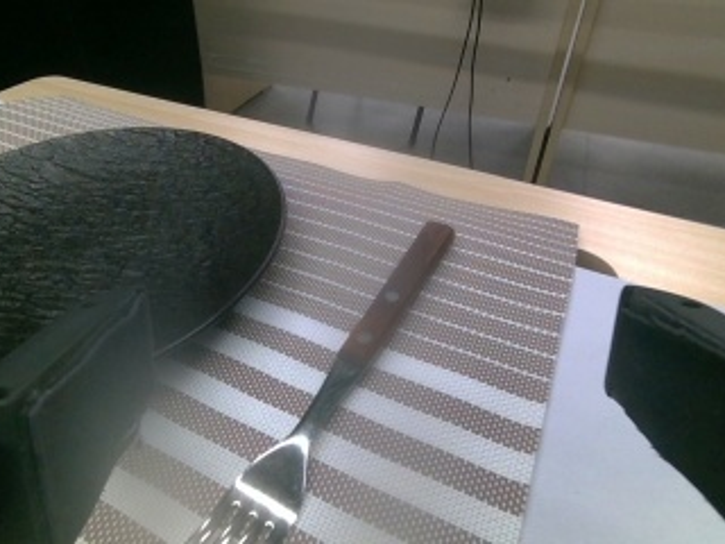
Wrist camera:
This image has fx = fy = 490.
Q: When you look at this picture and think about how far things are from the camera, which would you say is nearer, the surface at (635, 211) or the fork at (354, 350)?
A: fork at (354, 350)
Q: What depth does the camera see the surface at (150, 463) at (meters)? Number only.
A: 0.166
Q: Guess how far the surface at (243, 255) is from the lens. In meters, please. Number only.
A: 0.222
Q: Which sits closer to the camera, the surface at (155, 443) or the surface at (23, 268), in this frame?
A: surface at (155, 443)
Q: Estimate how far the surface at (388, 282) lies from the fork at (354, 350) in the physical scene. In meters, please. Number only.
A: 0.041
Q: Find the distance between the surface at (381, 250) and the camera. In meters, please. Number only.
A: 0.255
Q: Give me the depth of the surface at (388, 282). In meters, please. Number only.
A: 0.226
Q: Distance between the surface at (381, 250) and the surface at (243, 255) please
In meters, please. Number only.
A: 0.072
